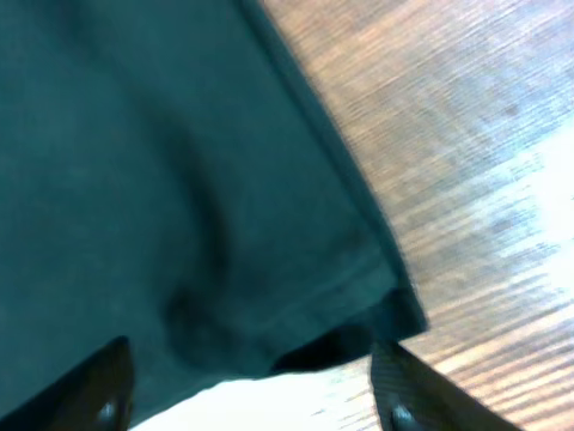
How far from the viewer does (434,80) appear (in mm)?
94

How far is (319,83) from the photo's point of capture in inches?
3.74

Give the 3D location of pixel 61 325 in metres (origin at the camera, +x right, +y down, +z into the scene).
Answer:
(-0.073, 0.035, 0.120)

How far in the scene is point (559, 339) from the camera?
4.40 inches

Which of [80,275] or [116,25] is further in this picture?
[80,275]

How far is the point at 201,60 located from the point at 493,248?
0.089 metres

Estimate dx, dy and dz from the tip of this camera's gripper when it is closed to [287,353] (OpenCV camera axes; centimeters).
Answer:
(0.7, 0.6, 2.0)

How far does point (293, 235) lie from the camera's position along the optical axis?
0.106 meters

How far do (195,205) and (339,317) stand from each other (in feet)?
0.168

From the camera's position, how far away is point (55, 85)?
0.322 feet

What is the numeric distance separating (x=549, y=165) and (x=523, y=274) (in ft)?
0.096

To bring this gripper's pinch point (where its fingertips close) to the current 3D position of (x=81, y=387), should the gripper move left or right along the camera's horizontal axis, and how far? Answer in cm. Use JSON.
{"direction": "left", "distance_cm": 2.9}

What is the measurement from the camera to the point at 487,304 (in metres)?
0.110

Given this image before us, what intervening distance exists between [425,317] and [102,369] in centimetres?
8.4

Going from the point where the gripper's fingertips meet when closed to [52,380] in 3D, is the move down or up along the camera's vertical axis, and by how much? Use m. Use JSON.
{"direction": "down", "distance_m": 0.022}

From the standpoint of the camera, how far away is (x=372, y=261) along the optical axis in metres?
0.106

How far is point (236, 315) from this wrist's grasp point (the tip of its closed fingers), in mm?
21

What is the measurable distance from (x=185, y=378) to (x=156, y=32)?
0.101 metres

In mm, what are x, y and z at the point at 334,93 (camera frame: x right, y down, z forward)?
(11, -30, 96)

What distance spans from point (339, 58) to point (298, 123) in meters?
0.018

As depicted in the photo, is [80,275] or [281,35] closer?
[281,35]

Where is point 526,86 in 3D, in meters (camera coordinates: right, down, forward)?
(0.055, -0.030, 0.093)

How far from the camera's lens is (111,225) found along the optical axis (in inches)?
4.28

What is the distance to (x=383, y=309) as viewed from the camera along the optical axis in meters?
0.110

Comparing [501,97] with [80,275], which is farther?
[80,275]
